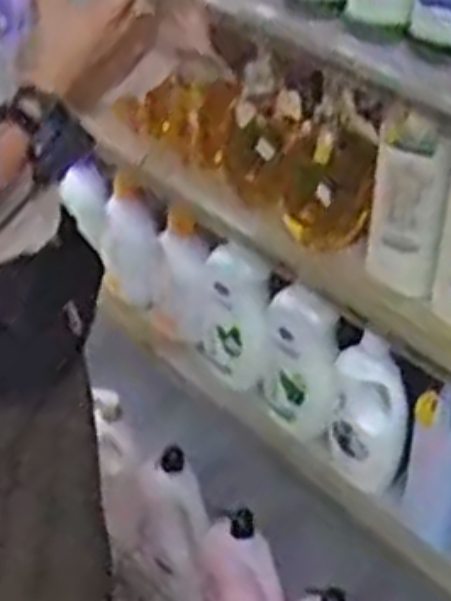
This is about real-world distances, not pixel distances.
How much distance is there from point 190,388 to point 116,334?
0.161m

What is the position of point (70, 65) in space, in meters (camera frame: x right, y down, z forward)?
(-0.154, -0.232, 1.107)

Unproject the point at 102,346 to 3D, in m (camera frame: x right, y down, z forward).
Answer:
(-0.198, 0.074, 1.784)

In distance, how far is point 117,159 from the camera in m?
1.639

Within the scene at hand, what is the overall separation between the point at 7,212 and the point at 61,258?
10.7cm

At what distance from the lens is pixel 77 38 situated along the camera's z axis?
1107 mm

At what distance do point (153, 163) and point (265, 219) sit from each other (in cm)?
30.5

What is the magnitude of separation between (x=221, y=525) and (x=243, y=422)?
18.1cm

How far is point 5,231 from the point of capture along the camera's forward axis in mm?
1104

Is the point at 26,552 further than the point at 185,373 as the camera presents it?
No

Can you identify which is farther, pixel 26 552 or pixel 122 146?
pixel 122 146

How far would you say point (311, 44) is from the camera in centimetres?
123.6

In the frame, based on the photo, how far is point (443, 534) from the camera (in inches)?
51.97

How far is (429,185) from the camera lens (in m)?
1.156

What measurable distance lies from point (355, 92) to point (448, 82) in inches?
6.73

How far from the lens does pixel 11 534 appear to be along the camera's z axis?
135.0 cm

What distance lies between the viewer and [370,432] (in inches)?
54.78

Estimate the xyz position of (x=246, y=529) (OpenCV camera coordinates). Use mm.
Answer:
(30, 327, 1583)

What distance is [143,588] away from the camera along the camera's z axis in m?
1.814

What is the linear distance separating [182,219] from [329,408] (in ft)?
1.107
